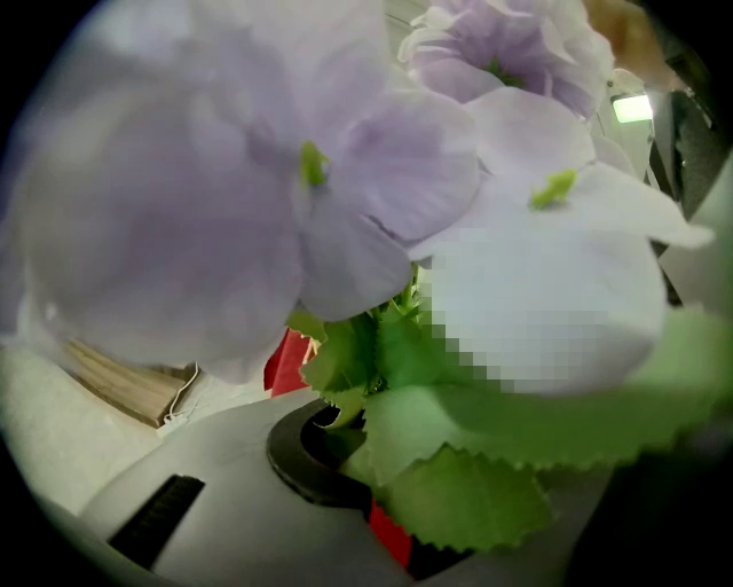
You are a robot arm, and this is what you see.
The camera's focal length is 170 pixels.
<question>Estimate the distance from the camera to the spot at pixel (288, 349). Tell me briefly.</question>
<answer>About 0.42 m from the camera.</answer>
